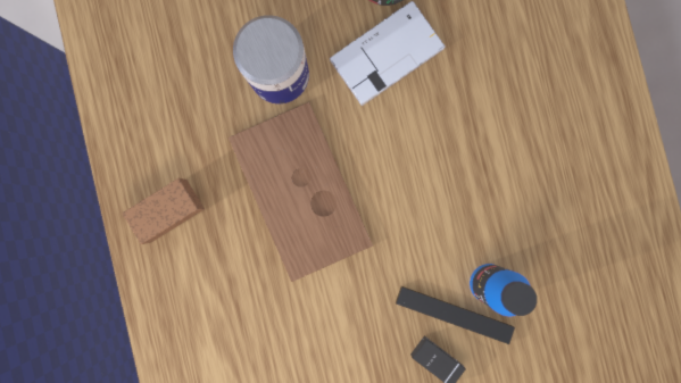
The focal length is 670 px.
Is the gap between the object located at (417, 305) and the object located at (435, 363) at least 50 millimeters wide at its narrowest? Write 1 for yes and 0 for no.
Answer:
0
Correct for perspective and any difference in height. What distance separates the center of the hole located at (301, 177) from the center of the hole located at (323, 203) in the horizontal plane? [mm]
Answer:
~37 millimeters
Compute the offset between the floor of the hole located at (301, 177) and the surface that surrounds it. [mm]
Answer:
~5 millimeters
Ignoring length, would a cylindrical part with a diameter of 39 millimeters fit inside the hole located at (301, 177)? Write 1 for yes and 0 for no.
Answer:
0
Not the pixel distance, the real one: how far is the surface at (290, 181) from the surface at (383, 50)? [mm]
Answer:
~175 millimeters
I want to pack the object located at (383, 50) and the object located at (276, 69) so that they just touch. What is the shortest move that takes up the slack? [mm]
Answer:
~25 millimeters
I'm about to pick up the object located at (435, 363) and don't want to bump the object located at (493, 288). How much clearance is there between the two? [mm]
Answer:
~66 millimeters
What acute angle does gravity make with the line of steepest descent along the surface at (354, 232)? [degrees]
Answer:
~90 degrees
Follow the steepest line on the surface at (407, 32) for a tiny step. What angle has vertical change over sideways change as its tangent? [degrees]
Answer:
~0 degrees
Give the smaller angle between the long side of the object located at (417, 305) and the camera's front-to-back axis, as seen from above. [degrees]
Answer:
~70 degrees
